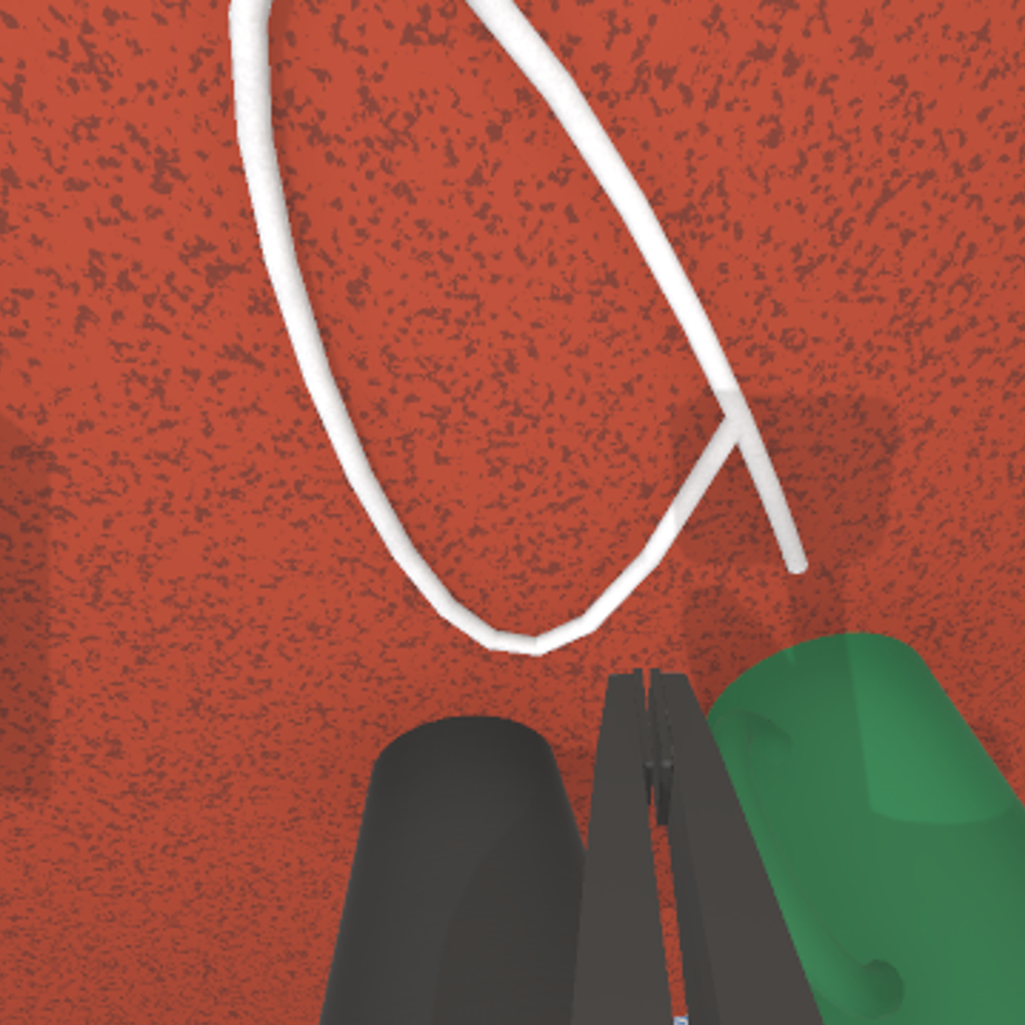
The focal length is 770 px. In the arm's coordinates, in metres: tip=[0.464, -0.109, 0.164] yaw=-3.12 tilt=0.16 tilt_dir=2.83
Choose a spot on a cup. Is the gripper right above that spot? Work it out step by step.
Cup: at (455, 923)
Where the gripper would land: (562, 424)
Offset right in the picture ≈ -0.036 m
Offset up in the picture ≈ -0.088 m
Picture right, in the arm's axes = (cos(yaw), sin(yaw)) = (cos(-3.12), sin(-3.12)) = (-1.000, -0.022)
Picture up, in the arm's axes = (-sin(yaw), cos(yaw)) = (0.022, -1.000)
Move = offset right × picture right + offset up × picture up = -0.036 × (-1.000, -0.022) + (-0.088) × (0.022, -1.000) = (0.034, 0.089) m
Target = tip + move = (0.464, -0.109) + (0.034, 0.089) = (0.498, -0.020) m
Distance to move = √(0.034² + 0.089²) = 0.095 m
Lined up (within 0.02 m)? 0.095 ≥ 0.02, so no
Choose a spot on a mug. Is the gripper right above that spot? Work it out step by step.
Mug: at (929, 889)
Where the gripper would land: (562, 424)
Offset right in the picture ≈ 0.070 m
Offset up in the picture ≈ -0.083 m
Picture right, in the arm's axes = (cos(yaw), sin(yaw)) = (cos(-3.12), sin(-3.12)) = (-1.000, -0.022)
Picture up, in the arm's axes = (-sin(yaw), cos(yaw)) = (0.022, -1.000)
Move = offset right × picture right + offset up × picture up = 0.070 × (-1.000, -0.022) + (-0.083) × (0.022, -1.000) = (-0.072, 0.081) m
Target = tip + move = (0.464, -0.109) + (-0.072, 0.081) = (0.392, -0.028) m
Distance to move = √((-0.072)² + 0.081²) = 0.108 m
Lined up (within 0.02 m)? 0.108 ≥ 0.02, so no
